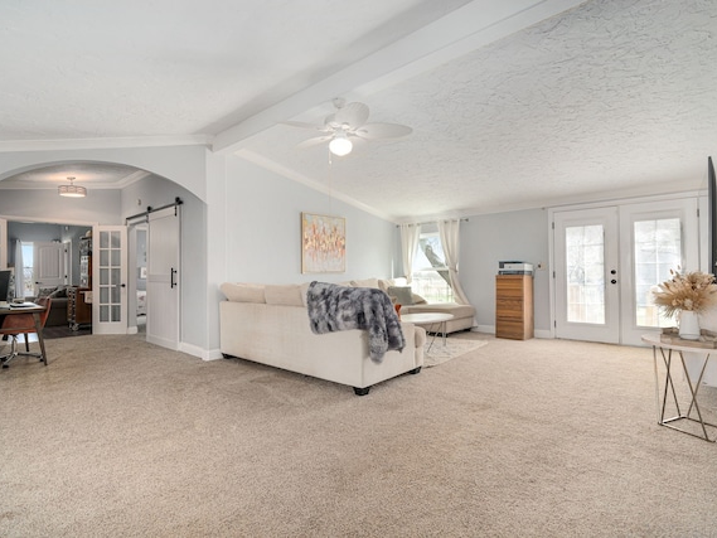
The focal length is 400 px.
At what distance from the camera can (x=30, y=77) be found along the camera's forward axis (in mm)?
3171

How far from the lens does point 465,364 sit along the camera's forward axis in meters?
4.48

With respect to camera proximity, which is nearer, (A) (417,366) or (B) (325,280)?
(A) (417,366)

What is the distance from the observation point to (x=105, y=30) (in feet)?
8.65

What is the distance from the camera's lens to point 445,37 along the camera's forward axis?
8.42 ft

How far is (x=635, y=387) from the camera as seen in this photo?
11.6 ft

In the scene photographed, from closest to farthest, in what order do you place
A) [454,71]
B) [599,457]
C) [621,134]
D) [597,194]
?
[599,457] < [454,71] < [621,134] < [597,194]

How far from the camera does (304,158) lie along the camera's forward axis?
17.9ft

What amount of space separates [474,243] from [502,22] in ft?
16.6

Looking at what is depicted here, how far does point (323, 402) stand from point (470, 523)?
177cm

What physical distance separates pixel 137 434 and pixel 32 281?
10687 millimetres

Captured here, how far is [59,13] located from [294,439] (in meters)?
2.99

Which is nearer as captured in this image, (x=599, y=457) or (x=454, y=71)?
(x=599, y=457)

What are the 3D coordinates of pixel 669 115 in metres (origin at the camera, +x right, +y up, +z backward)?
(2.89, 1.43, -3.60)

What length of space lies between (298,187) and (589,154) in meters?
3.98

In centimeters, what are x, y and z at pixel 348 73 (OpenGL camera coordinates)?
(-8, 159, -322)

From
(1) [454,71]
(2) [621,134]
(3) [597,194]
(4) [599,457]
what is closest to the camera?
(4) [599,457]

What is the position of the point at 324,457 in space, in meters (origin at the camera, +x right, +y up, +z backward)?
(-0.19, -1.08, -2.26)

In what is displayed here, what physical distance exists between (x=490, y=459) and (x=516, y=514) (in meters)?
0.51

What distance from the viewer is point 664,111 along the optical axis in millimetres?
3538

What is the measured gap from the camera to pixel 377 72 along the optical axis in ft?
9.86

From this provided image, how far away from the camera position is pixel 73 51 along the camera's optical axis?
9.34 ft

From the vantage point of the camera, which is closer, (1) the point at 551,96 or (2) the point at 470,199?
(1) the point at 551,96
